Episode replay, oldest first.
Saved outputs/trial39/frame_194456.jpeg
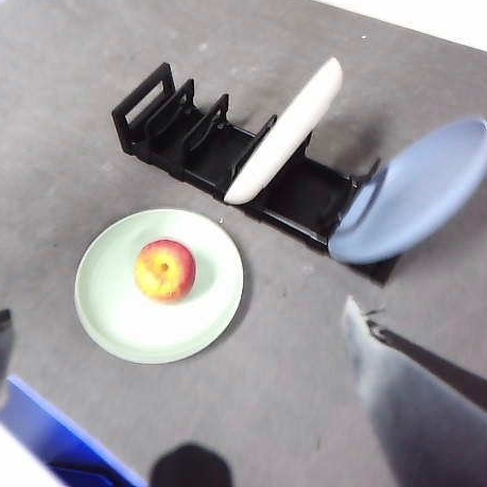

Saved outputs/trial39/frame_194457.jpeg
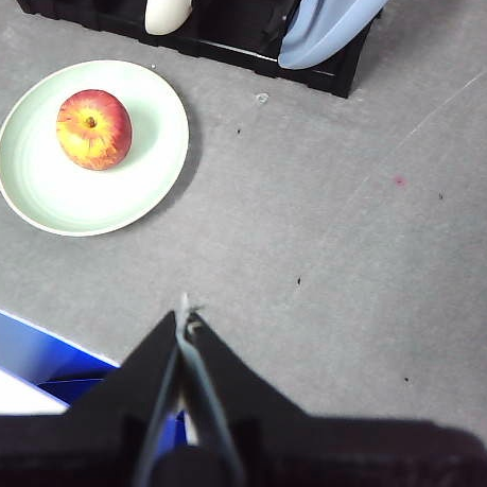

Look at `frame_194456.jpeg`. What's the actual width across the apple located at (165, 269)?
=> approximately 0.07 m
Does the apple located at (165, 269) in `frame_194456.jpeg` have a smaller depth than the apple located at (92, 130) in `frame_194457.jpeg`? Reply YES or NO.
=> NO
